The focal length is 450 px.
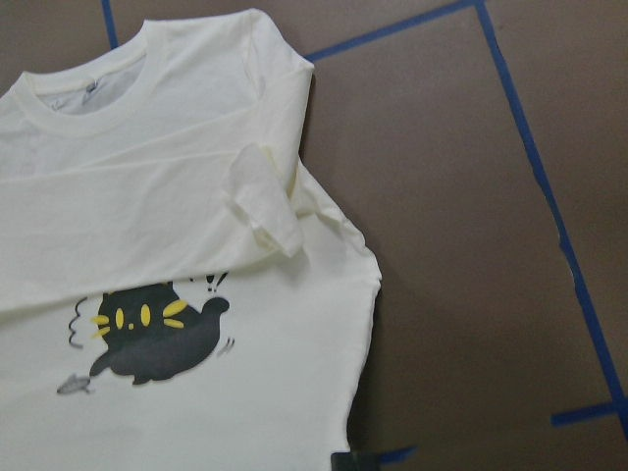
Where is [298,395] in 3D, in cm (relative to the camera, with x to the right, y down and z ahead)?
(-1.4, 13.4, 37.6)

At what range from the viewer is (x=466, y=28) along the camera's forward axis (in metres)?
0.458

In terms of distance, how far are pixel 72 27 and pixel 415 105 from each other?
422 millimetres

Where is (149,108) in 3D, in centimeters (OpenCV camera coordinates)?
(-17.4, -13.2, 47.7)

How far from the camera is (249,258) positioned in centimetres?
41.7

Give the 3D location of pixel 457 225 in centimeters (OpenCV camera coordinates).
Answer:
(13.5, -0.8, 42.9)

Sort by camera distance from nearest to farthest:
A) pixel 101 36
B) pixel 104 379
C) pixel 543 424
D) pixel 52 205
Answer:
1. pixel 543 424
2. pixel 104 379
3. pixel 52 205
4. pixel 101 36

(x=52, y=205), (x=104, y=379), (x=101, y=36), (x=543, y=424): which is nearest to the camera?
(x=543, y=424)

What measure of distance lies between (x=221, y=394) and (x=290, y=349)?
70mm

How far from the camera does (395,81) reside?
18.27 inches

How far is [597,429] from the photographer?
0.375m

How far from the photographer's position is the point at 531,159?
1.367 ft

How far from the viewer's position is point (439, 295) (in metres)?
0.421

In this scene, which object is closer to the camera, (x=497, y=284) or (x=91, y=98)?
(x=497, y=284)

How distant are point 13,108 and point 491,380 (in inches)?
22.55

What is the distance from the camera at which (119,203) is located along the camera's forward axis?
17.91 inches

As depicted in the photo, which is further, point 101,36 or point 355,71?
point 101,36

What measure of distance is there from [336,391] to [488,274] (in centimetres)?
17.5

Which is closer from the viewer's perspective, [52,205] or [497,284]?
[497,284]

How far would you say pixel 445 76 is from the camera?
0.457m

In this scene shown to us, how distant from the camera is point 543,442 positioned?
0.385 metres

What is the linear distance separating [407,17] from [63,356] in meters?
0.483

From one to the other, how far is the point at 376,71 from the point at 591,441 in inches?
15.36
